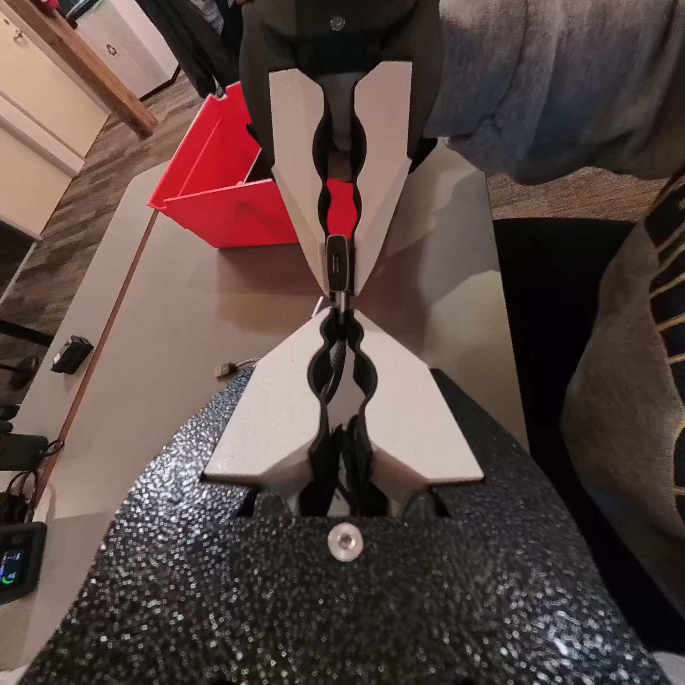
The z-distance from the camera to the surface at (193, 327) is 40.2 cm.
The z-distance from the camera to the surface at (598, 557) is 24.1 cm.
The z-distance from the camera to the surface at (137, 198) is 64.8 cm.
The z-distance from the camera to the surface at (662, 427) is 18.1 cm.
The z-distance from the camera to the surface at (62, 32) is 227.0 cm.
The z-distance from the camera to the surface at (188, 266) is 46.3 cm.
